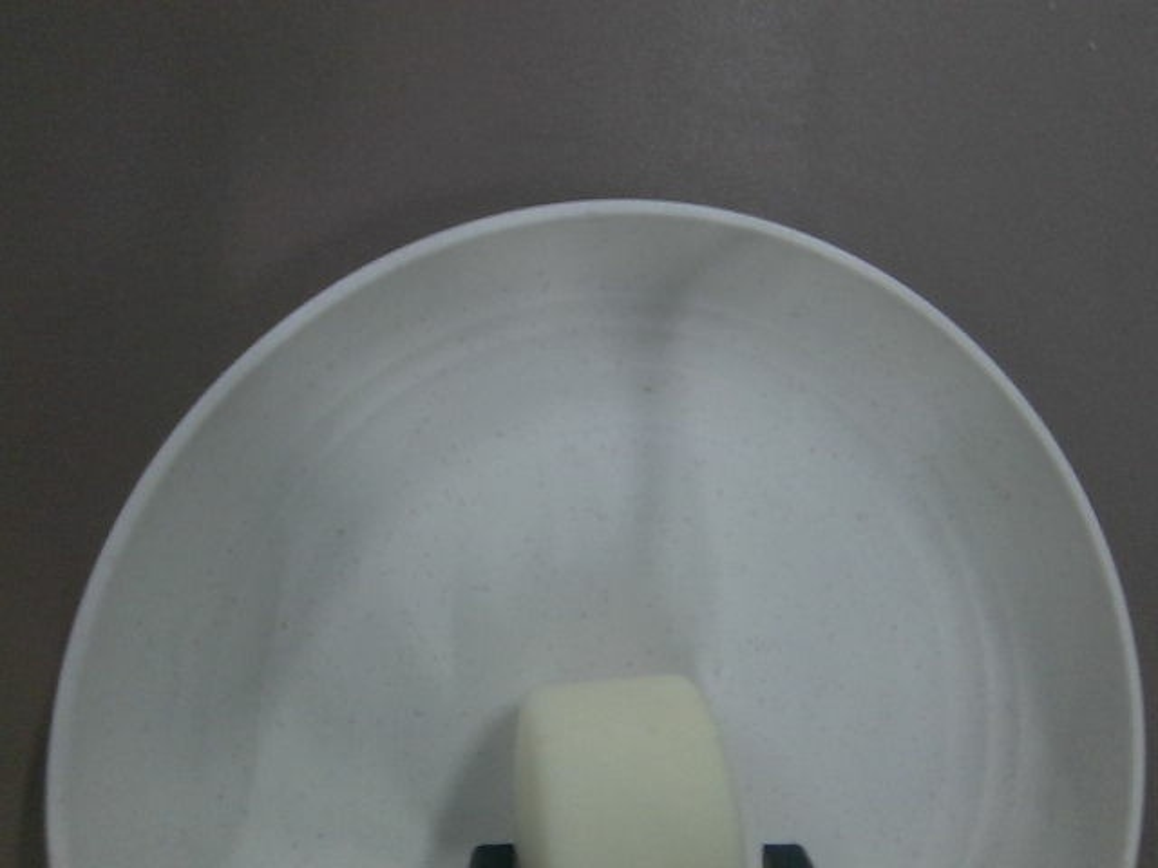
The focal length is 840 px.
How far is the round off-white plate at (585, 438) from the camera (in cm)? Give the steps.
True span ≈ 18.2 cm
Edge pixels: (113, 534), (1099, 534)
Apparent span = 1099 − 113 = 986 px
Depth = focal length × true span ÷ apparent span = 840 × 18.2 ÷ 986 = 15.5 cm
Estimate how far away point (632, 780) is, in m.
0.128
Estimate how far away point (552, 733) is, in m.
0.134
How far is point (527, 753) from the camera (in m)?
0.135
